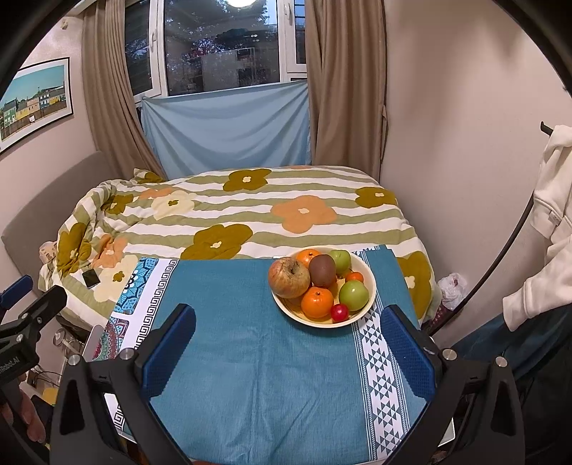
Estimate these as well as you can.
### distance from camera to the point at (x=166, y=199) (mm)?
1093 mm

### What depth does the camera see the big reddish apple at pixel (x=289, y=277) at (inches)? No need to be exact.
14 in

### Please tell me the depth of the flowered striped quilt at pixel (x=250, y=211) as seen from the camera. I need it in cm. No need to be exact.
99 cm

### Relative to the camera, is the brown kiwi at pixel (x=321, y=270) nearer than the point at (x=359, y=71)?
yes

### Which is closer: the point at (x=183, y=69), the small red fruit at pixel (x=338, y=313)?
the small red fruit at pixel (x=338, y=313)

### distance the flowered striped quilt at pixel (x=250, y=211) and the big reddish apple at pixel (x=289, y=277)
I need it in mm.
697 mm

